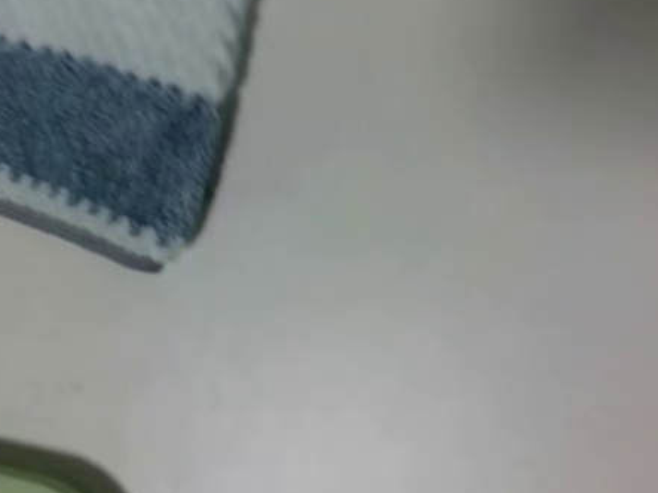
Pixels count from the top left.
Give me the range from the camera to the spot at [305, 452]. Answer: 28.7cm
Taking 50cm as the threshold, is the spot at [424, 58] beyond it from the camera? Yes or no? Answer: no
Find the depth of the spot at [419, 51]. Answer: 26.8cm
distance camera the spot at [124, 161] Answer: 29.0cm
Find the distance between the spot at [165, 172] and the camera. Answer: 28.5cm
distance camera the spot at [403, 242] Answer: 27.4cm
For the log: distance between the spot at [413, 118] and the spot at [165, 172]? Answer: 8.0cm
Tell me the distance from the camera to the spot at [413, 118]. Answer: 27.0cm
